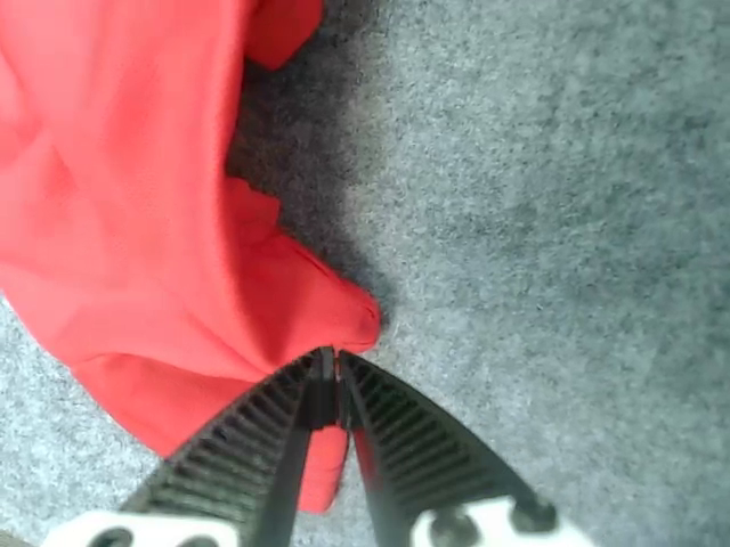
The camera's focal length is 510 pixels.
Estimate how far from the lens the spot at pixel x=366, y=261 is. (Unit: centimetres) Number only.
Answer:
18.9
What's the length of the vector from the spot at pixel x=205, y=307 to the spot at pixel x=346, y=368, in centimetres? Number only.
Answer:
5.0
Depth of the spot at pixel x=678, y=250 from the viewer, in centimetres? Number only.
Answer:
16.7
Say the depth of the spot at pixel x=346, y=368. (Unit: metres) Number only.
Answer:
0.124
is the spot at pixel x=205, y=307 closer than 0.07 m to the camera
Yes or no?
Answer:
No.
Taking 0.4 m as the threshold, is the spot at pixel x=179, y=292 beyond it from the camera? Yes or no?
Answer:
No.
